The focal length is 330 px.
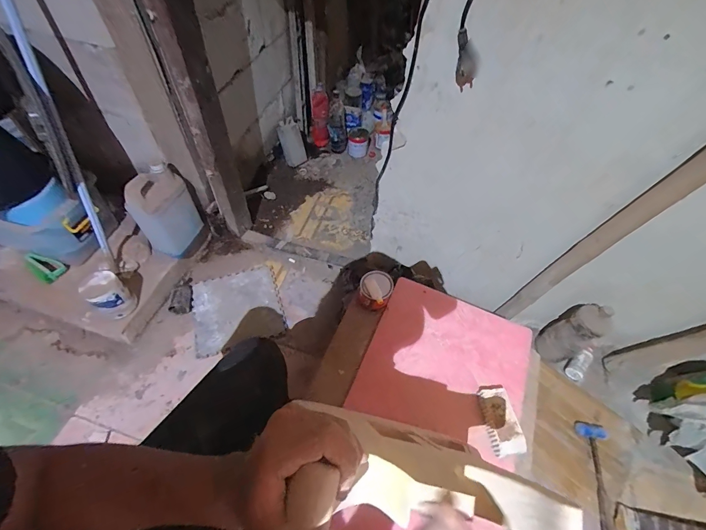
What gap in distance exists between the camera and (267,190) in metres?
1.49

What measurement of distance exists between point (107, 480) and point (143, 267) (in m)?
1.02

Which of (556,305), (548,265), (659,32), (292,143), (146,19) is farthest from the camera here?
(292,143)

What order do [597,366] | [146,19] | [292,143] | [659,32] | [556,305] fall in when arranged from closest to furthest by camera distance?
[659,32]
[146,19]
[556,305]
[597,366]
[292,143]

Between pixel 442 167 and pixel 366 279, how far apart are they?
349 millimetres

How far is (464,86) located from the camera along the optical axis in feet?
2.16

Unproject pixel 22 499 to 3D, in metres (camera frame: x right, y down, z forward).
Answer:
(-0.281, 0.199, 0.284)

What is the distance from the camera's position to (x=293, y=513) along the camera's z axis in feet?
0.71

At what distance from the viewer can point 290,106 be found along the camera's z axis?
160.7 centimetres

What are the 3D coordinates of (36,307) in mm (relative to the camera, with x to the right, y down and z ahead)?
(-1072, 145, 1133)

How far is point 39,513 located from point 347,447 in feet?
0.92

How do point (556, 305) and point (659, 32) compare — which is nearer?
point (659, 32)

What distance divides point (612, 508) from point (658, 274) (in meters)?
0.63

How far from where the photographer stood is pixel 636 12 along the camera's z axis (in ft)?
1.68

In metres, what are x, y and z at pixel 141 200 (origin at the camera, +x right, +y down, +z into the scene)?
(-0.640, -0.195, 1.012)

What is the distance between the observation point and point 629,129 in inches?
24.81

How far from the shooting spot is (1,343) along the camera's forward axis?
3.589 feet

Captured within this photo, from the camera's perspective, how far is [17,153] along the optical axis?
1.03m

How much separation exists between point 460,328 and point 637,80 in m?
0.56

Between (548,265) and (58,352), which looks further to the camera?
(58,352)

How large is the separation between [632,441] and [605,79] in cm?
98.5

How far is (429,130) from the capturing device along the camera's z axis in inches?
29.67

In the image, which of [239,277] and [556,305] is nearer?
[556,305]
